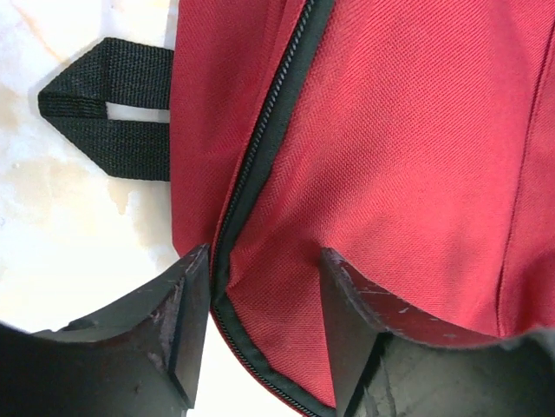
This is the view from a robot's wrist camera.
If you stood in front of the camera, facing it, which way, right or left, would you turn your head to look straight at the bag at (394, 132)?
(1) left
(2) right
1
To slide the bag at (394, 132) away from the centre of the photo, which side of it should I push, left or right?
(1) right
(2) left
2
